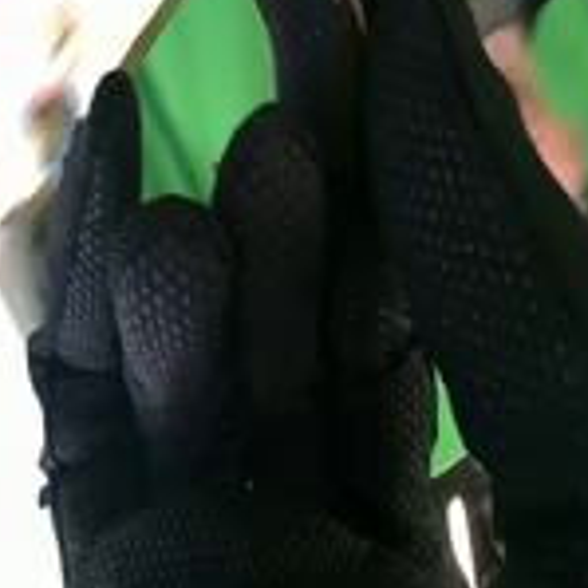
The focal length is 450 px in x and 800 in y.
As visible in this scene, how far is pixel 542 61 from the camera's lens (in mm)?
1265

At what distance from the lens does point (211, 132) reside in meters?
1.46

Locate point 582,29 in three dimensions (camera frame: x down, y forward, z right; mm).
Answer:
(-399, 1246, 766)

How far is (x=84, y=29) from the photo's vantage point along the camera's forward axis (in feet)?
0.96

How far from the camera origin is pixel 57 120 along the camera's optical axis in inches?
11.85

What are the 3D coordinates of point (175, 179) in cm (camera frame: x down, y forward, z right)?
(-22.4, 151.6, -41.2)

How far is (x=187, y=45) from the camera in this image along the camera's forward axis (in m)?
1.41

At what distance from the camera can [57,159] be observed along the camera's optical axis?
0.31m

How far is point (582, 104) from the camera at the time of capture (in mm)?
1285

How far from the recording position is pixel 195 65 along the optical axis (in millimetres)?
1422

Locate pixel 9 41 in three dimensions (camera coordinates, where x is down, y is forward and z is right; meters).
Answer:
(-0.077, 0.227, -0.154)

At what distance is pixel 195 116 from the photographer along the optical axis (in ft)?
4.79
